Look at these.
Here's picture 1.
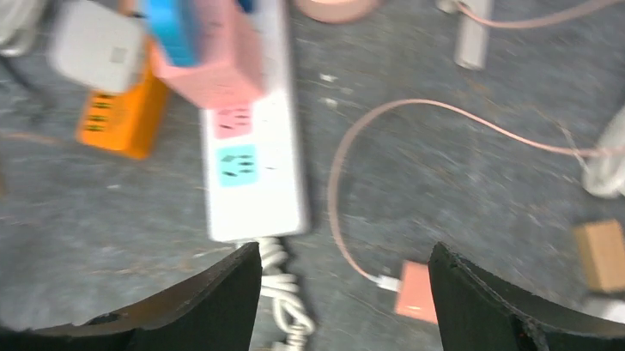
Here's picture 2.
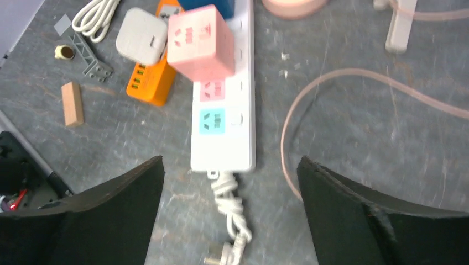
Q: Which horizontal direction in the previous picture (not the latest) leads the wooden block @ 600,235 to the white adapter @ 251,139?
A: left
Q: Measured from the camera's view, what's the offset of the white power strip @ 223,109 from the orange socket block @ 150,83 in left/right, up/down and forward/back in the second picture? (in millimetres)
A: right by 104 millimetres; down by 40 millimetres; back by 38 millimetres
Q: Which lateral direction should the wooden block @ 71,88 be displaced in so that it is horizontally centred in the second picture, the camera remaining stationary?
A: right
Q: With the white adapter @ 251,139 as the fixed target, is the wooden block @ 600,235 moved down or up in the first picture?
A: up
